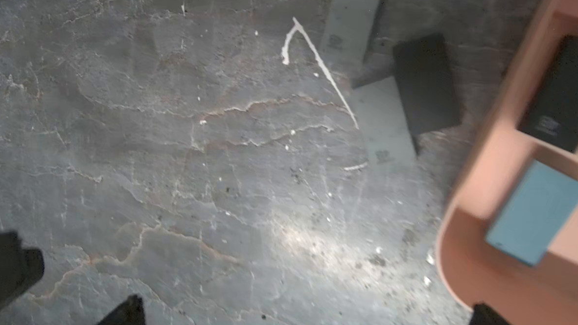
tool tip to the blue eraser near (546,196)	13.1 centimetres
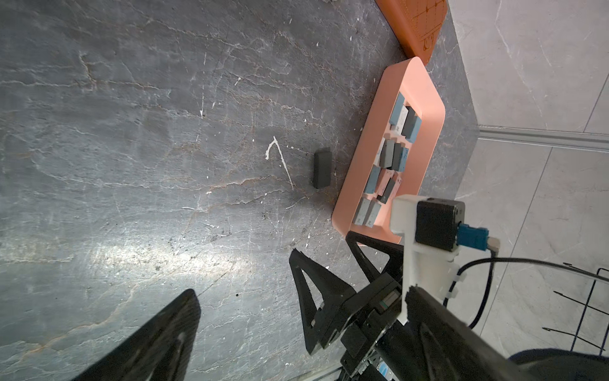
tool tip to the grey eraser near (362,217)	28.9 centimetres
